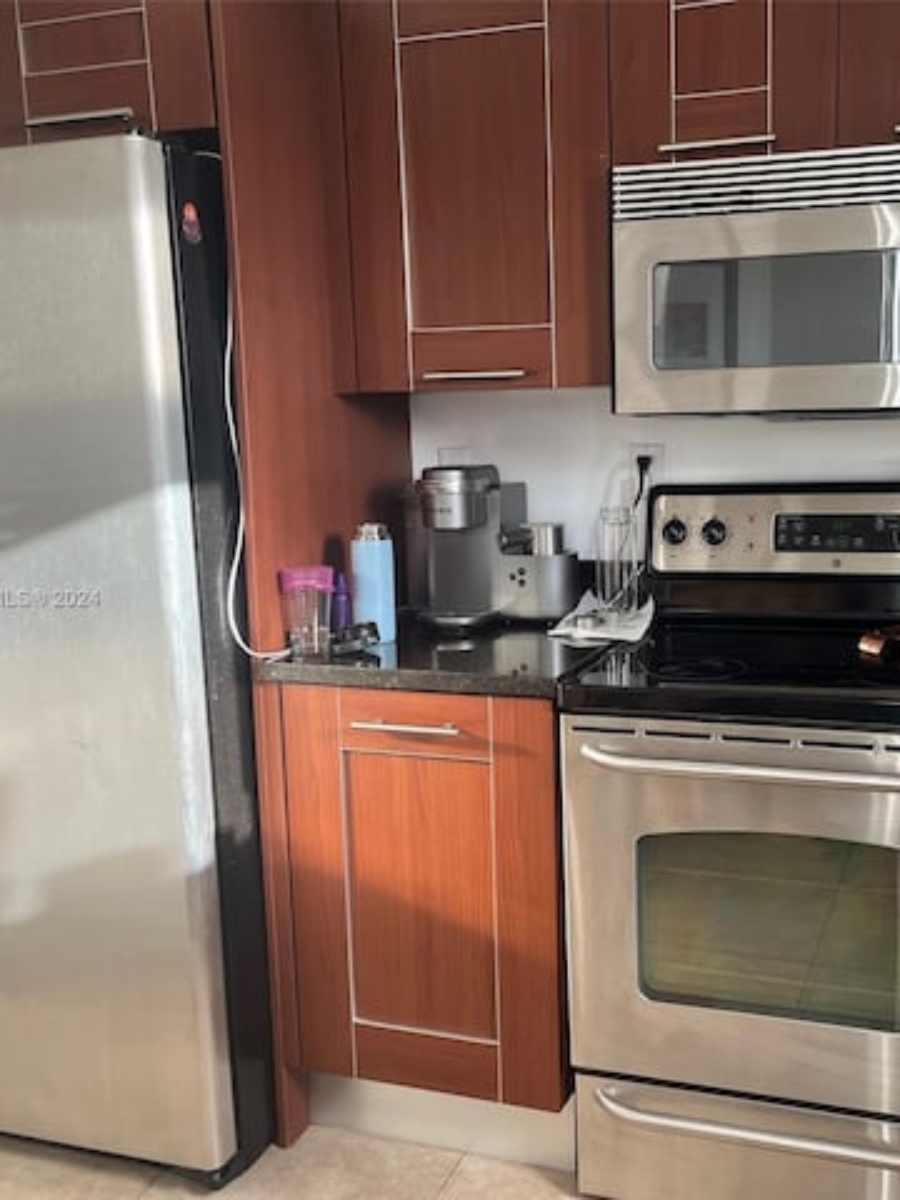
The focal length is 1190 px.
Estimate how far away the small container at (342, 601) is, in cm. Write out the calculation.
Edge pixels: (340, 570), (340, 633)
Physical size ~ 12.1 cm
Size in pixels = 633 - 570 = 63 px
Depth = focal length * physical size / size in pixels = 1190 * 12.1 / 63 = 228.6 cm
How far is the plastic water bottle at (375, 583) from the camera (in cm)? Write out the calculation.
Edge pixels: (375, 521), (379, 644)
Physical size ~ 23.6 cm
Size in pixels = sqrt((379 - 375)**2 + (644 - 521)**2) = 123 px
Depth = focal length * physical size / size in pixels = 1190 * 23.6 / 123 = 228.3 cm
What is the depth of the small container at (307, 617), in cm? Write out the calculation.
Edge pixels: (306, 565), (311, 658)
Physical size ~ 16.9 cm
Size in pixels = sqrt((311 - 306)**2 + (658 - 565)**2) = 93 px
Depth = focal length * physical size / size in pixels = 1190 * 16.9 / 93 = 216.2 cm
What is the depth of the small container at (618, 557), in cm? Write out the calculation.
Edge pixels: (618, 506), (618, 608)
Physical size ~ 21.1 cm
Size in pixels = 608 - 506 = 102 px
Depth = focal length * physical size / size in pixels = 1190 * 21.1 / 102 = 246.2 cm
